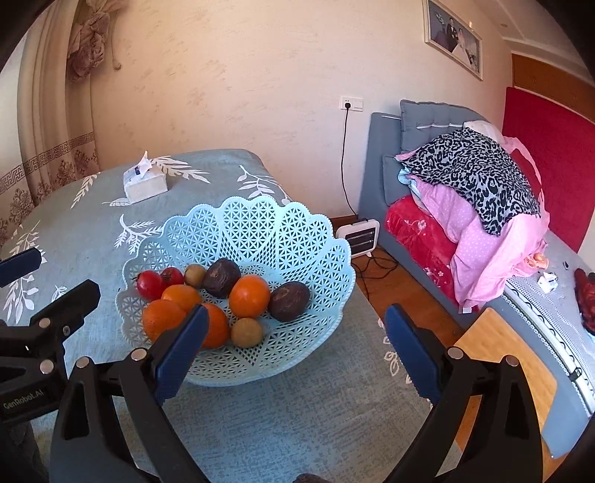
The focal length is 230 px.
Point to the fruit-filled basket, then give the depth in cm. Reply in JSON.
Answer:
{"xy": [260, 230], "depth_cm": 27.1}

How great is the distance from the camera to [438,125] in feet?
3.96

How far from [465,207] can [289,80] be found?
112.9 cm

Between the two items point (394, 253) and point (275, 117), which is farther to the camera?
point (394, 253)

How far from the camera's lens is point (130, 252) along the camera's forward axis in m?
0.27

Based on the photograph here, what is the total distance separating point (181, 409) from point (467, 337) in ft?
2.81

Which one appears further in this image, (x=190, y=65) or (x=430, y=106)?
(x=430, y=106)

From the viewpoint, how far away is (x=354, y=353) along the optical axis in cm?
17.1

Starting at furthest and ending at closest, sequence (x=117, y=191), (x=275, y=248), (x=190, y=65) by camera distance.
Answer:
(x=190, y=65) → (x=117, y=191) → (x=275, y=248)

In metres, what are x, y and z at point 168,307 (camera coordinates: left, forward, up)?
(0.098, 0.154, -0.049)

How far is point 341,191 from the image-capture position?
1.57 metres

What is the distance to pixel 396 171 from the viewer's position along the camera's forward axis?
1.28 m

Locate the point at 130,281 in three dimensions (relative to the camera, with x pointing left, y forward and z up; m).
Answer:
(0.157, 0.175, -0.036)

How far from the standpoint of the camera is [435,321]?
1.03 m

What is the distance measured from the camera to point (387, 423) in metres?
0.12

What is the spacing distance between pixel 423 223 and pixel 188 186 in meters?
1.18

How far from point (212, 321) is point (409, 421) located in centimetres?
17.3

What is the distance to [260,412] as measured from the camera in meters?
0.13
